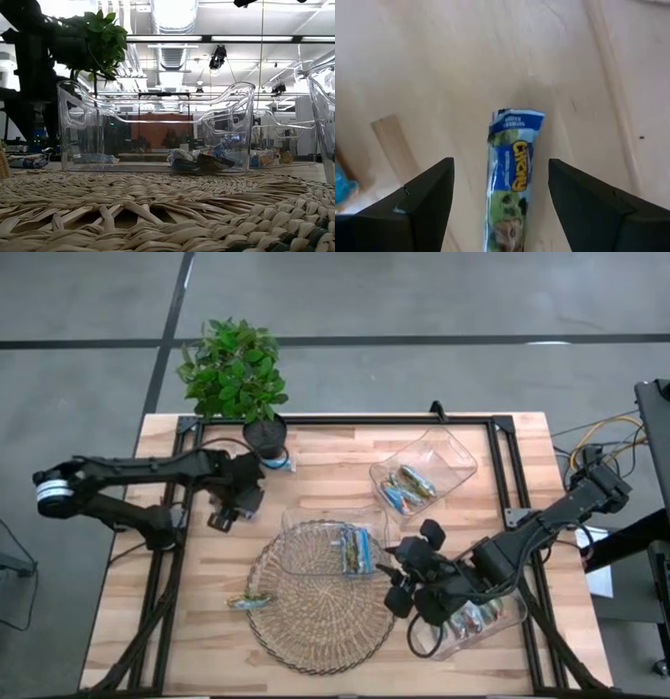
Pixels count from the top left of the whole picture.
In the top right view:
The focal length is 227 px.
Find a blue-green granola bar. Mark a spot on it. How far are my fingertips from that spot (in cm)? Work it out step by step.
Where the fingertips would meet: pixel (501, 167), depth ≈ 11.0 cm
Blue-green granola bar: pixel (513, 178), depth ≈ 13.5 cm
Forward = object depth - fingertip depth = 13.5 - 11.0 = 2.5 cm
Right of the fingertips ≈ 0.9 cm
Down from the fingertips ≈ 1.1 cm
Straight-line distance = √(forward² + right² + down²) = √(2.5² + 0.9² + 1.1²) = 2.9 cm
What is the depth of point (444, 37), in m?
0.145
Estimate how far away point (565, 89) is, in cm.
14.0
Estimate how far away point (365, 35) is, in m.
0.154
